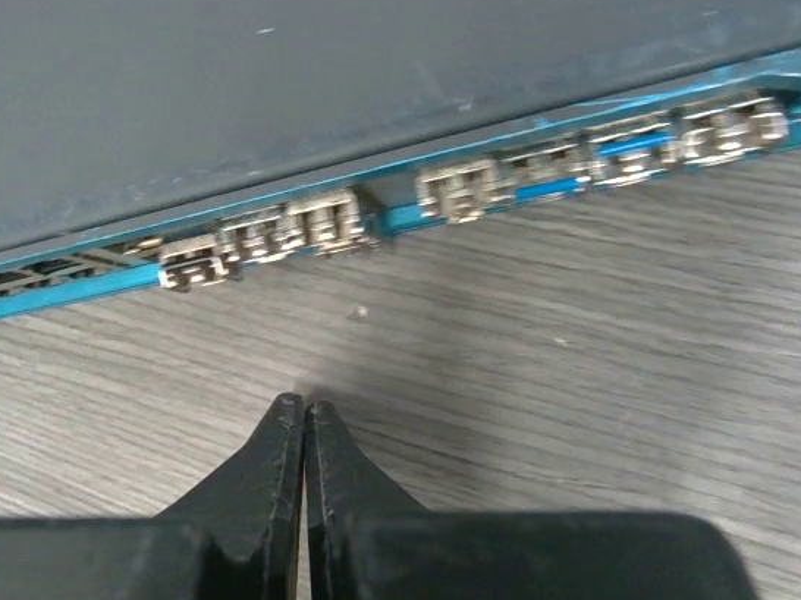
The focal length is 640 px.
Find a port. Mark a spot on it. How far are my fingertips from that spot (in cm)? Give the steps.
Where the fingertips would meet: pixel (302, 415), depth ≈ 14.9 cm
Port: pixel (458, 189), depth ≈ 10.9 cm
Forward = object depth − fingertip depth = 10.9 − 14.9 = -4.0 cm
Right of the fingertips ≈ 2.8 cm
Down from the fingertips ≈ -4.3 cm
Total distance = √(forward² + right² + down²) = √((-4.0)² + 2.8² + (-4.3)²) = 6.5 cm
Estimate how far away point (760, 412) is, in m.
0.124
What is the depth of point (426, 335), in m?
0.145
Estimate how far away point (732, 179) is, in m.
0.126
